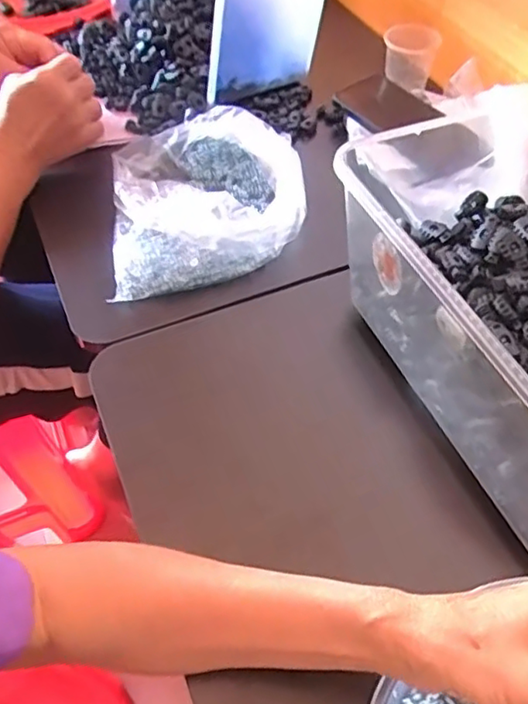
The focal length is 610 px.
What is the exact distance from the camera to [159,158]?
24.90 inches

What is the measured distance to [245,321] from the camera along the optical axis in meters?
0.535

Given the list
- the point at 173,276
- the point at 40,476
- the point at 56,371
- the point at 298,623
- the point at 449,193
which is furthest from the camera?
the point at 40,476

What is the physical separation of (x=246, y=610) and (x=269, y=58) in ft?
2.007

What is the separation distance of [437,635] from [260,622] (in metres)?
0.087

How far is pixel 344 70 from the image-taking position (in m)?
0.737

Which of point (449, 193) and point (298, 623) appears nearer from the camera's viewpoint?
point (298, 623)

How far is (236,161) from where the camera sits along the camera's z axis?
2.106 feet

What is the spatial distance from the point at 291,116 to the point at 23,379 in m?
0.439

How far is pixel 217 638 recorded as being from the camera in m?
0.317

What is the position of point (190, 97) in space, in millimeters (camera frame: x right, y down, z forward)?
(-83, -288, 686)

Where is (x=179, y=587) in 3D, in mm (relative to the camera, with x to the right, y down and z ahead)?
(-44, 123, 318)

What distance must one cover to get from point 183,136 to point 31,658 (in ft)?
1.624

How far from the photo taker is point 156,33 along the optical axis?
74.4cm

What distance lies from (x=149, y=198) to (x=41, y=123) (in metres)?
0.136

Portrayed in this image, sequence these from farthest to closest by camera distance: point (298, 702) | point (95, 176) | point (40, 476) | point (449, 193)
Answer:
point (40, 476), point (95, 176), point (449, 193), point (298, 702)

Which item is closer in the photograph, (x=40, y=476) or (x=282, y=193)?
(x=282, y=193)

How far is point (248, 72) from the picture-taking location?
0.700 m

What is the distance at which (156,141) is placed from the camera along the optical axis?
2.059ft

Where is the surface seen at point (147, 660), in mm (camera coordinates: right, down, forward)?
(-63, 166, 328)

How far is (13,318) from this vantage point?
2.494 ft

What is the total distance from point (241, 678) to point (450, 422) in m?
0.214

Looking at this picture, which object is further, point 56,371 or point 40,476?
point 40,476
